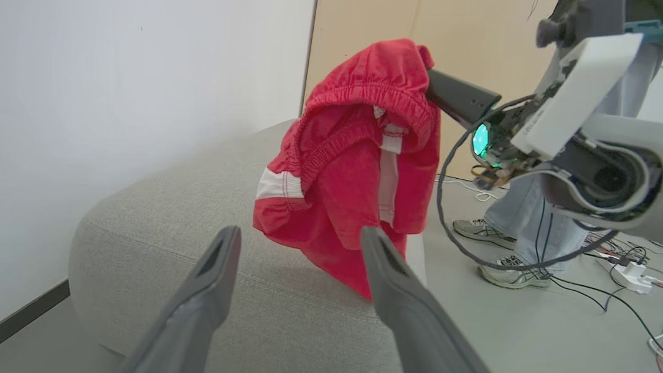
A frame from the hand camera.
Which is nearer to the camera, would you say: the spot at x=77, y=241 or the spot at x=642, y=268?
The spot at x=77, y=241
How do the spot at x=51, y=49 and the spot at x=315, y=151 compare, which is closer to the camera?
The spot at x=315, y=151
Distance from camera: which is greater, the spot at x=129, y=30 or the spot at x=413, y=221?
The spot at x=129, y=30
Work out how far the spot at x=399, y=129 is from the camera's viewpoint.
Approx. 226 mm
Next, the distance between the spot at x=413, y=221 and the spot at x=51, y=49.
Approx. 715 mm
